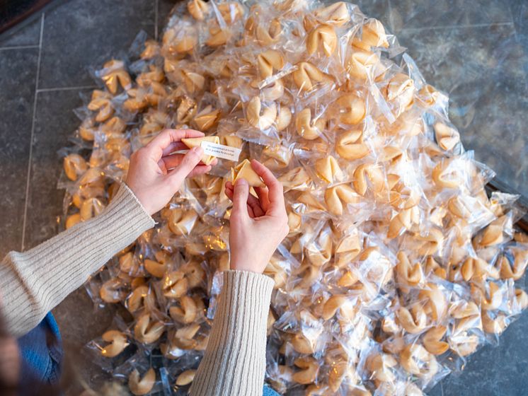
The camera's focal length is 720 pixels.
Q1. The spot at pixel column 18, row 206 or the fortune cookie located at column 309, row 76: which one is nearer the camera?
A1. the fortune cookie located at column 309, row 76

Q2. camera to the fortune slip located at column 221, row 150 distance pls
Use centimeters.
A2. It's 102.6 centimeters away.

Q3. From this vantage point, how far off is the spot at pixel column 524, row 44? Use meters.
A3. The spot at pixel column 524, row 44 sits about 1.293 meters away.

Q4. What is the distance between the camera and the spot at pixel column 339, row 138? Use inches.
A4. That's 42.1 inches.

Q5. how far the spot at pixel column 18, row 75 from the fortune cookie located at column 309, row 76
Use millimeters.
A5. It's about 641 millimeters.

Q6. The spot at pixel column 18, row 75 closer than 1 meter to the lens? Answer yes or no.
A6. No.

